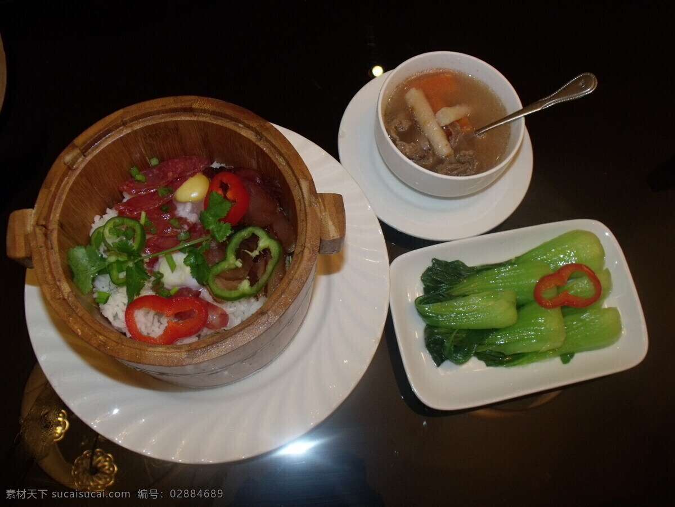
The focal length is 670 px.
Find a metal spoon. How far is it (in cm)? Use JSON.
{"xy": [550, 100], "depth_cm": 51.0}
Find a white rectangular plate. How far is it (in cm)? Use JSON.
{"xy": [515, 378], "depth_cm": 49.0}
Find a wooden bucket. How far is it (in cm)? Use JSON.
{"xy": [98, 191], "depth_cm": 41.3}
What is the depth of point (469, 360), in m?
0.494
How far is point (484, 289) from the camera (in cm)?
50.1
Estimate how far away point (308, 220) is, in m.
0.373
